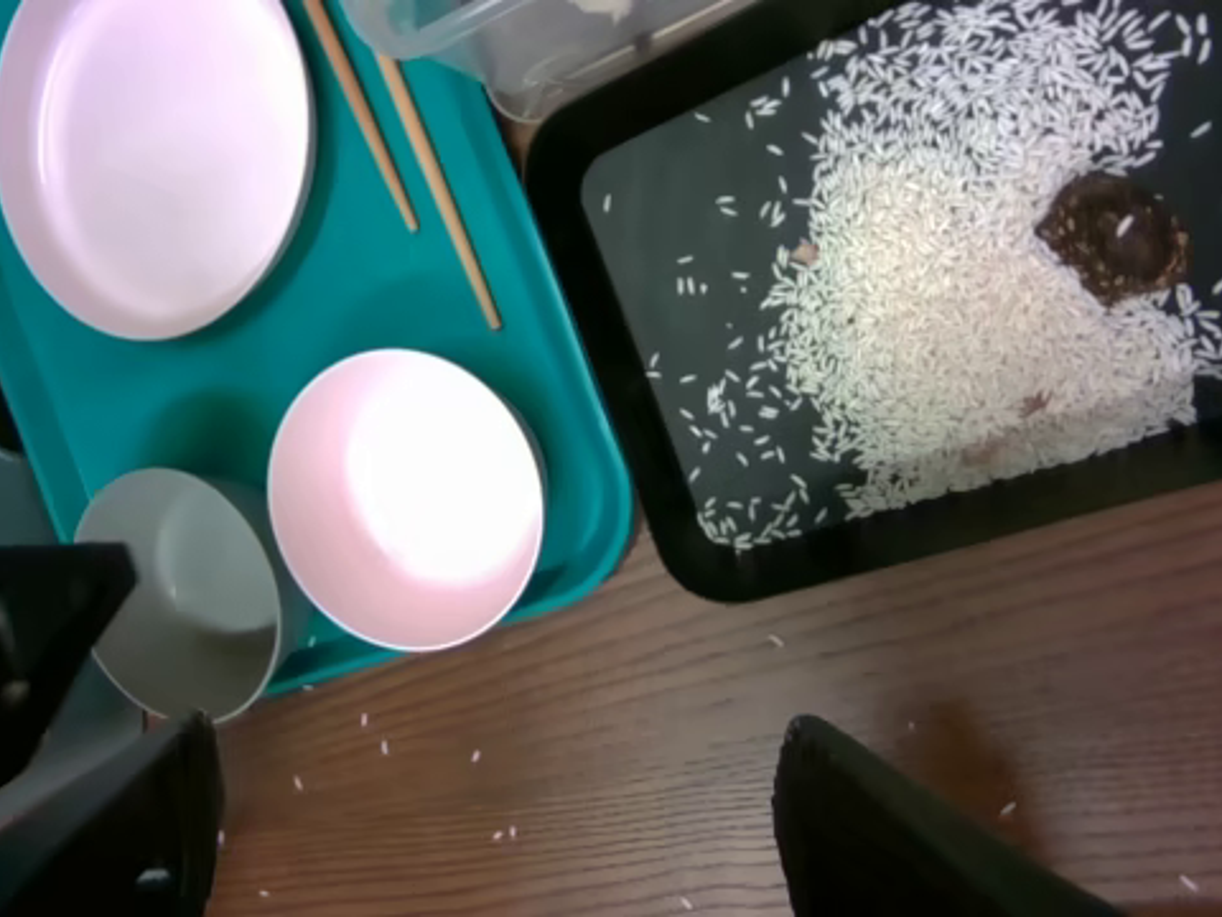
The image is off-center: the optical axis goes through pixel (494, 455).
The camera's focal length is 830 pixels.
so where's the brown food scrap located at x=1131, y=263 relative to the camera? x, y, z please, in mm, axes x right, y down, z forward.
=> (205, -62, 263)
